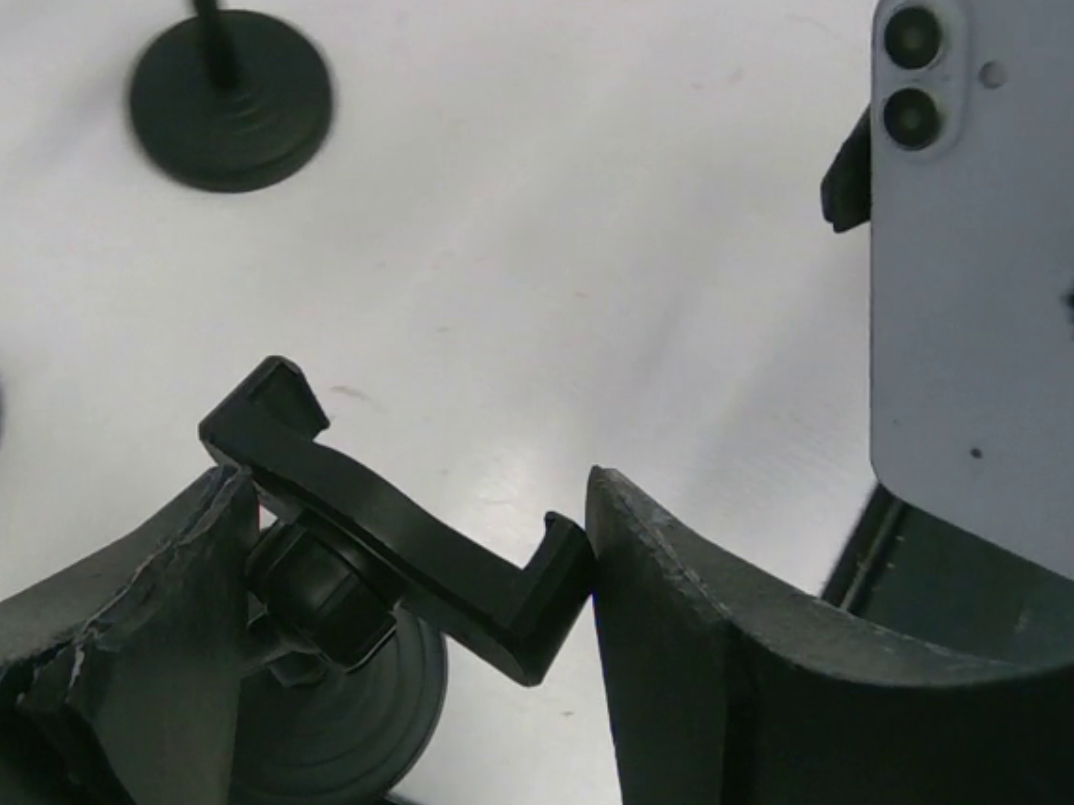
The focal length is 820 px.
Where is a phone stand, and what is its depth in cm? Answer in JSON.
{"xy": [230, 87], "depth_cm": 42.7}
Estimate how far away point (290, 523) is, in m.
0.14
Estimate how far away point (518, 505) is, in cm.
37.3
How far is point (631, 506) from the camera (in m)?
0.12
